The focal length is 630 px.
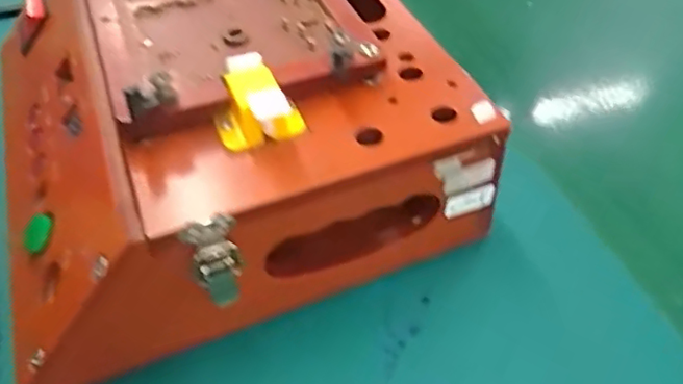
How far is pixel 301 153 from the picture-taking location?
255mm

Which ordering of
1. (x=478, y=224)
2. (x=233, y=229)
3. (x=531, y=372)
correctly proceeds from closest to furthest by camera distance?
(x=233, y=229) → (x=531, y=372) → (x=478, y=224)

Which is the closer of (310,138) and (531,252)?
(310,138)

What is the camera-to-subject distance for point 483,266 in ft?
1.007

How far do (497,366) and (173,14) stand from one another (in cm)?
22.2

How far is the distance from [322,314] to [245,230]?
0.067m

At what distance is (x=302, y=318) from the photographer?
0.948 feet

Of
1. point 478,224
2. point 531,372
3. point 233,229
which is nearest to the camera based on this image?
point 233,229

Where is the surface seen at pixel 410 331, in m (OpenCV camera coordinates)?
(0.032, 0.061, 0.283)

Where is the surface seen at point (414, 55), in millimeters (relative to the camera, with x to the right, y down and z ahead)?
(36, -66, 298)

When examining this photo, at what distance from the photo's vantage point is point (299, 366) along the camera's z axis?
10.93 inches

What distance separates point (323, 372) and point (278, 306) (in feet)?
0.112

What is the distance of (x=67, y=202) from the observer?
279mm

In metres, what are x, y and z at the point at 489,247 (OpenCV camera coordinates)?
(0.075, 0.028, 0.315)

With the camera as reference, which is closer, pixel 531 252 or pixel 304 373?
pixel 304 373

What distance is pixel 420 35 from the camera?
1.013ft

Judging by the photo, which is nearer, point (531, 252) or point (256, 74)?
point (256, 74)

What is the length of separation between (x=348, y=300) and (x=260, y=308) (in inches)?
1.56

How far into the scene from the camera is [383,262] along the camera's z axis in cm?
29.4

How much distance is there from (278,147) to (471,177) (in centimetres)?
8.5

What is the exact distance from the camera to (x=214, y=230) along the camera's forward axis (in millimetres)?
236

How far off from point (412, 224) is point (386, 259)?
20 mm

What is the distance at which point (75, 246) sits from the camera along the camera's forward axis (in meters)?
0.256
